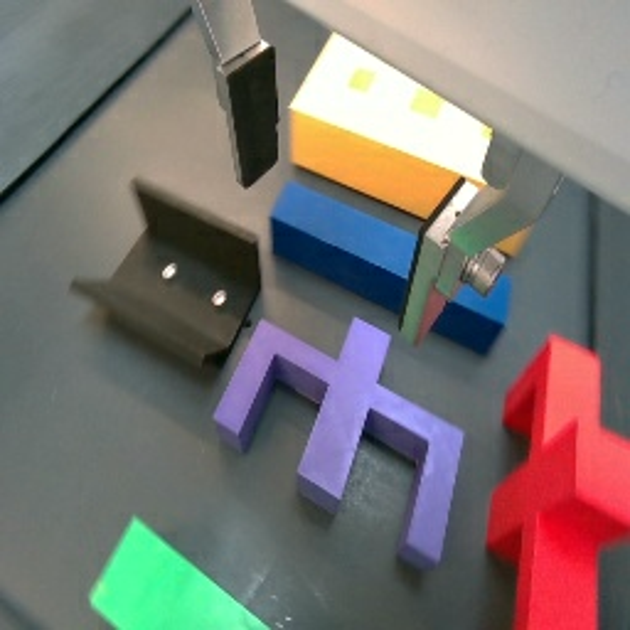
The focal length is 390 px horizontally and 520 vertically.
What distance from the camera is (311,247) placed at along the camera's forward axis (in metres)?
0.331

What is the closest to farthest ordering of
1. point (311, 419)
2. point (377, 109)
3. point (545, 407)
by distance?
point (545, 407) < point (311, 419) < point (377, 109)

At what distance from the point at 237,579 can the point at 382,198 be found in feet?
0.931

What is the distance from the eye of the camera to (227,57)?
0.139 metres

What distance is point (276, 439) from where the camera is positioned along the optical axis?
0.283m

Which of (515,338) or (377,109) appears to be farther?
(377,109)

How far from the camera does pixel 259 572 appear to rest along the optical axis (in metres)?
0.245

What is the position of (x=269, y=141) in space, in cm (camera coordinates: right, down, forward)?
(-1.7, -5.6, 16.5)

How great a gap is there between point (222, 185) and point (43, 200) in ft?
0.579

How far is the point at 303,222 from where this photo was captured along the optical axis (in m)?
0.326

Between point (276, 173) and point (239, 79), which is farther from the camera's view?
point (276, 173)

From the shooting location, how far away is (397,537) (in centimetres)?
25.7

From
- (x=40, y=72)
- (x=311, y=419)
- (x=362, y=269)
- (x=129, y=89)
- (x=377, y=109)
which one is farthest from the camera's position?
(x=129, y=89)

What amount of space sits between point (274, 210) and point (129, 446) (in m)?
0.180

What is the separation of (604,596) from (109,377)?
36.1 cm

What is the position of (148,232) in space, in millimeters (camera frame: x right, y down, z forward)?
(-147, -57, 353)

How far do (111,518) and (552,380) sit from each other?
11.52 inches

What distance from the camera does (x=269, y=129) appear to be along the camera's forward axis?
161 millimetres

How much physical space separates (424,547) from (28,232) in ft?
1.291

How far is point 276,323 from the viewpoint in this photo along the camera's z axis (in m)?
0.326

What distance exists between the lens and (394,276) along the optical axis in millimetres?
308

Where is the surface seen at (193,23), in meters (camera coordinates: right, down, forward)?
(-0.159, -0.304, 0.529)

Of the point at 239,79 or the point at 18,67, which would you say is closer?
the point at 239,79
